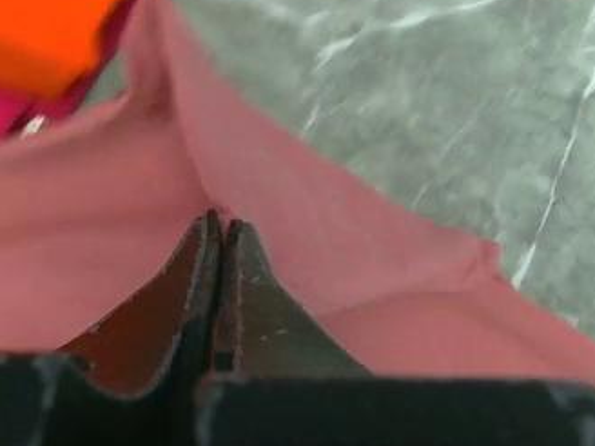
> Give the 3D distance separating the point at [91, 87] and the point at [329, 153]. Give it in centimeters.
~11cm.
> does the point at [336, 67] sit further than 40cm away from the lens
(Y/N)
N.
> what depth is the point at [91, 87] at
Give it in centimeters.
~28cm.
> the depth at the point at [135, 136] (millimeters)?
~272mm.
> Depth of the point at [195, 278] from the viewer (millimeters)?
~108mm.
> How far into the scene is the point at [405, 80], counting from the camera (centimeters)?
~33cm.
